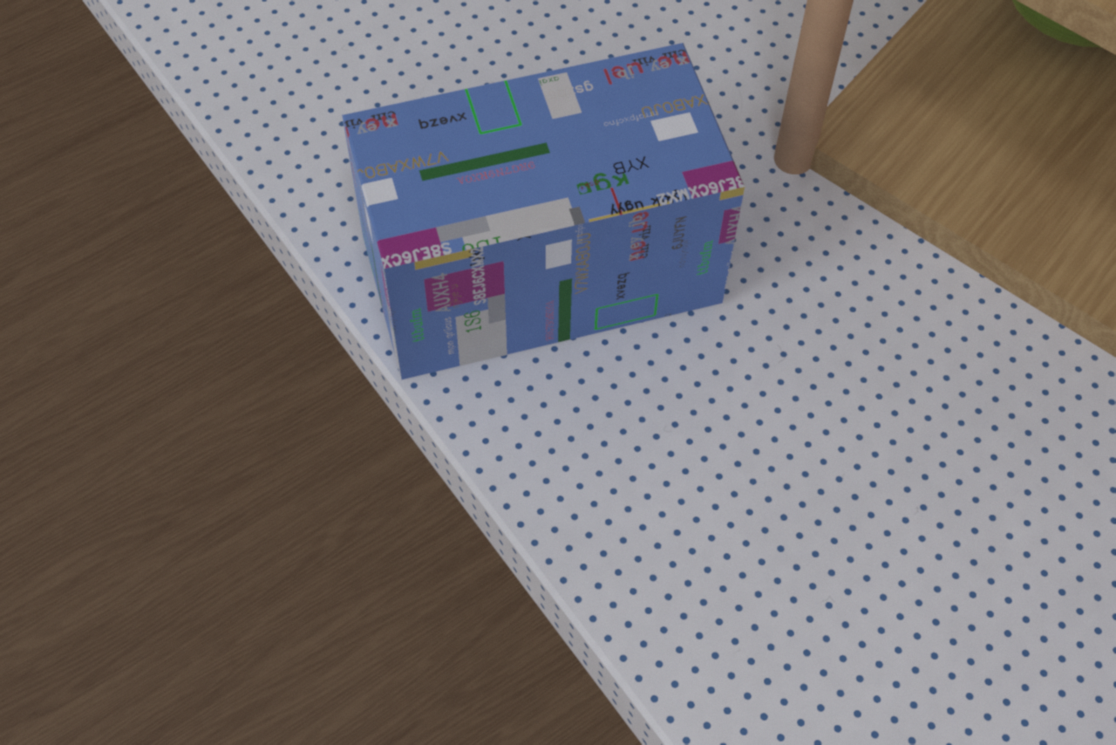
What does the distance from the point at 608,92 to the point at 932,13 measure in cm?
18.0

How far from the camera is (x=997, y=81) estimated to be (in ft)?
2.039

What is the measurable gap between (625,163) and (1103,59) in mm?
233

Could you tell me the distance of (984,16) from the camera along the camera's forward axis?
2.097ft

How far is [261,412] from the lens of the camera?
161.2 cm

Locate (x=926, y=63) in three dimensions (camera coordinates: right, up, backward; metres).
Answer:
(0.150, 0.126, -0.626)

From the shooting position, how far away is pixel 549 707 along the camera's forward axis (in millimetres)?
1456

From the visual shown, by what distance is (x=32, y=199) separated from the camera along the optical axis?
1746 millimetres

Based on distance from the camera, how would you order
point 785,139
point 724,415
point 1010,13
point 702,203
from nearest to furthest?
point 702,203, point 724,415, point 785,139, point 1010,13

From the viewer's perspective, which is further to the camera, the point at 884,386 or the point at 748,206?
the point at 748,206

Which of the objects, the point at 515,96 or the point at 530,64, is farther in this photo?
the point at 530,64

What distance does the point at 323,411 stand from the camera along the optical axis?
63.52 inches

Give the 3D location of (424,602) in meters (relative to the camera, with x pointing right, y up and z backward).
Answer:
(-0.132, -0.226, -1.508)

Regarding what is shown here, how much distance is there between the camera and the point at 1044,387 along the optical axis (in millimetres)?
566

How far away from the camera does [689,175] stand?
52.0 cm

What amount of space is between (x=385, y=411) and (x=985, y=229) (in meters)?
1.090

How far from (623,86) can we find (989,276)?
0.164 m

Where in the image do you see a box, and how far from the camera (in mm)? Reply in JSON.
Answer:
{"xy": [544, 208], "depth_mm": 512}
